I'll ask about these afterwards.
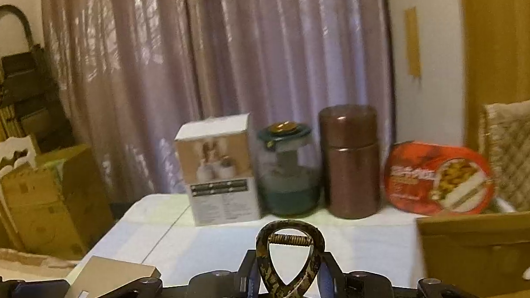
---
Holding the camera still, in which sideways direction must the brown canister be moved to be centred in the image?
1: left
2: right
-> 1
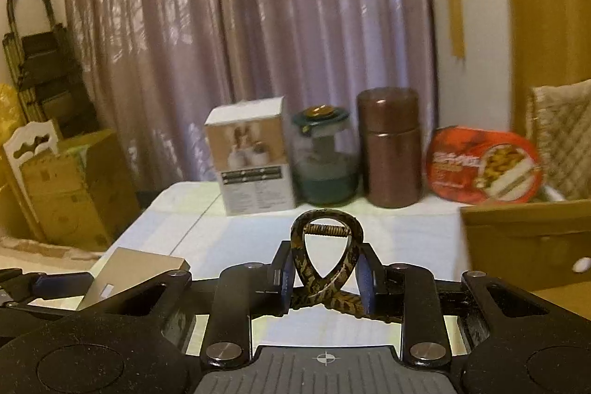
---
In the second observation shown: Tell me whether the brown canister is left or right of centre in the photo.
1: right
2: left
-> 1
